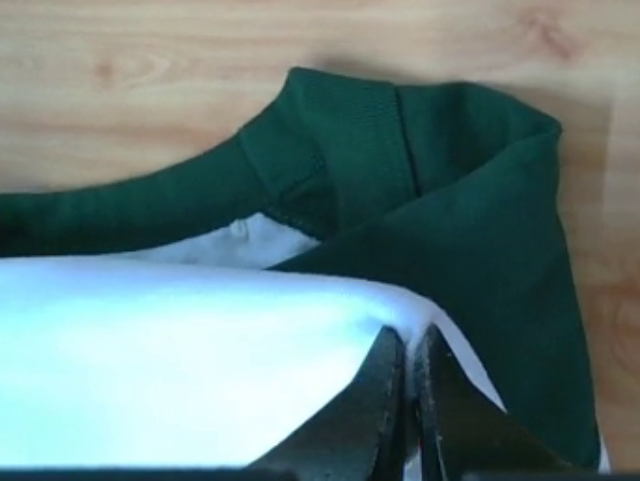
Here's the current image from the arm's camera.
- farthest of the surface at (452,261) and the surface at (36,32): The surface at (36,32)
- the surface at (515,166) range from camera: 16.2 centimeters
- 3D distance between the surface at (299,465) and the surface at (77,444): 18.3 centimeters
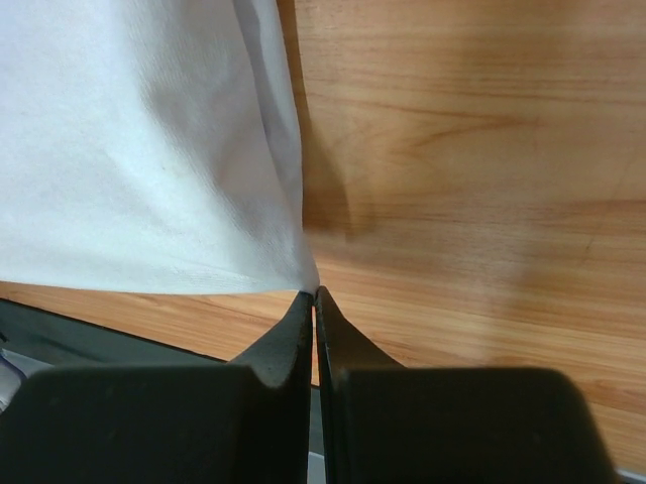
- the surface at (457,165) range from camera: 11.3 centimeters
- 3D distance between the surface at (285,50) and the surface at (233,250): 7.2 centimeters
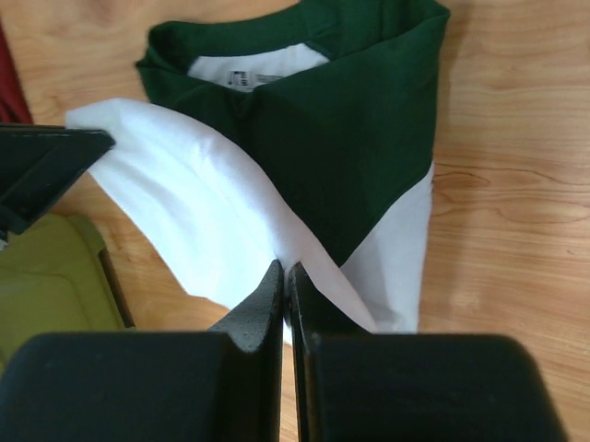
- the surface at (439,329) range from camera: 26.1 centimeters
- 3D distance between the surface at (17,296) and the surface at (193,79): 32.5 centimeters
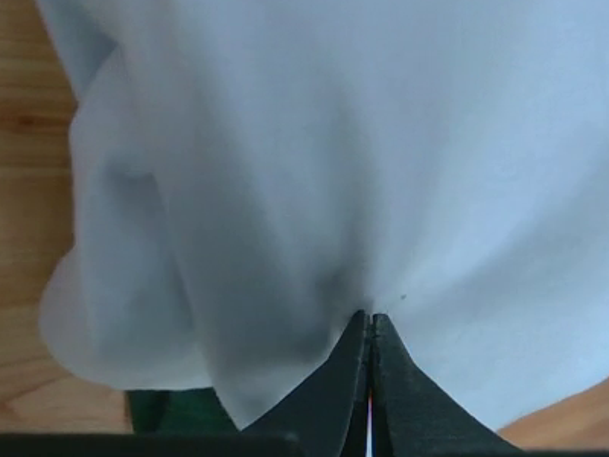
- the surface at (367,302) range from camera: 15.1 centimeters
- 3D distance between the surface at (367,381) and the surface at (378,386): 0.8 centimeters
